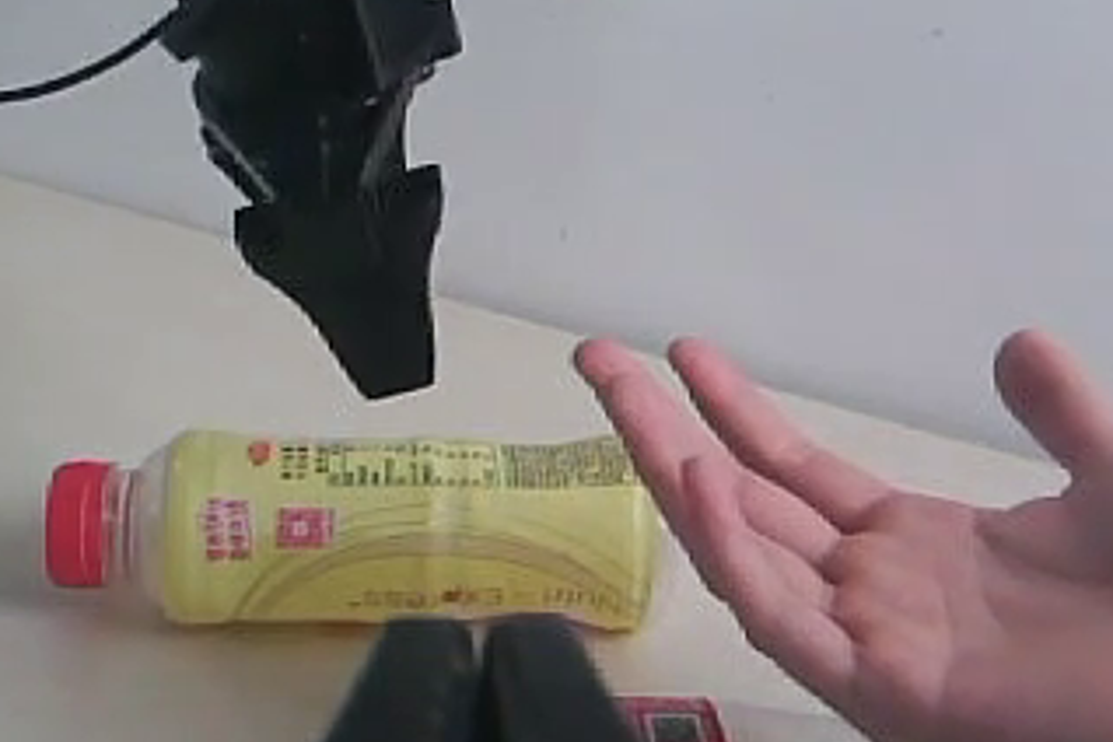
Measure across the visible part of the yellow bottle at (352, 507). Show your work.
Physical span ~ 5.6 cm
Edge pixels: (351, 620), (354, 442)
Span in the image = sqrt((354 - 351)**2 + (620 - 442)**2) = 178 px
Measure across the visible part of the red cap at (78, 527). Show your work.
Physical span ~ 3.8 cm
Edge pixels: (74, 587), (83, 465)
Span in the image = sqrt((83 - 74)**2 + (587 - 465)**2) = 122 px
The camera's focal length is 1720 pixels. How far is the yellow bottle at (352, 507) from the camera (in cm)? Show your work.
Depth = focal length * physical span / span in the image = 1720 * 5.6 / 178 = 54.1 cm
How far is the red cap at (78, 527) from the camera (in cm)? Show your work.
Depth = focal length * physical span / span in the image = 1720 * 3.8 / 122 = 53.6 cm
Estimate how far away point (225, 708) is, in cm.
52.2
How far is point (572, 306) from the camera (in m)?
0.790
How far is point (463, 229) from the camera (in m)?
0.803
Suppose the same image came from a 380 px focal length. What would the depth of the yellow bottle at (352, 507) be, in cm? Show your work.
Depth = focal length * physical span / span in the image = 380 * 5.6 / 178 = 12.0 cm
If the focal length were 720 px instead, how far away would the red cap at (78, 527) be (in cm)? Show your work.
Depth = focal length * physical span / span in the image = 720 * 3.8 / 122 = 22.4 cm
